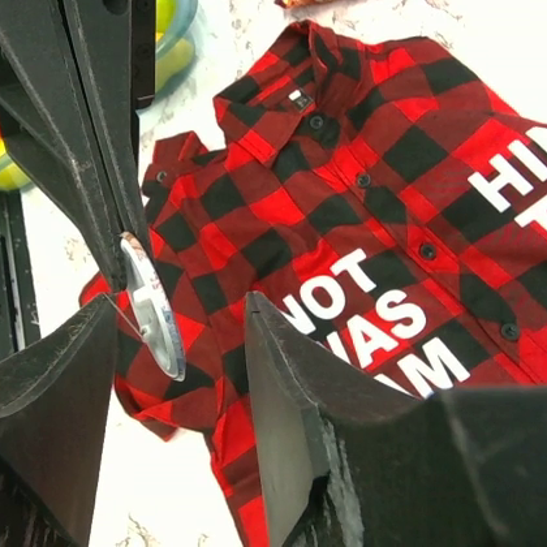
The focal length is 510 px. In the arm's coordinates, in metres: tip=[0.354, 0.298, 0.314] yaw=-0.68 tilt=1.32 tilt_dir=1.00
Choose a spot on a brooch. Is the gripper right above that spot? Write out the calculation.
Brooch: pixel (147, 302)
Spot straight below the gripper: (179, 304)
Error right in the image ≈ -0.002 m
Error up in the image ≈ -0.004 m
Image right, in the arm's axes = (cos(yaw), sin(yaw)) = (cos(-0.68), sin(-0.68)) = (0.778, -0.629)
Image up, in the arm's axes = (-sin(yaw), cos(yaw)) = (0.629, 0.778)
Move = error right × image right + error up × image up = -0.002 × (0.778, -0.629) + (-0.004) × (0.629, 0.778) = (-0.004, -0.002) m
New position = tip + move = (0.354, 0.298) + (-0.004, -0.002) = (0.350, 0.296) m
Distance to move = √((-0.004)² + (-0.002)²) = 0.004 m
Lined up (within 0.02 m)? 0.004 < 0.02, so yes
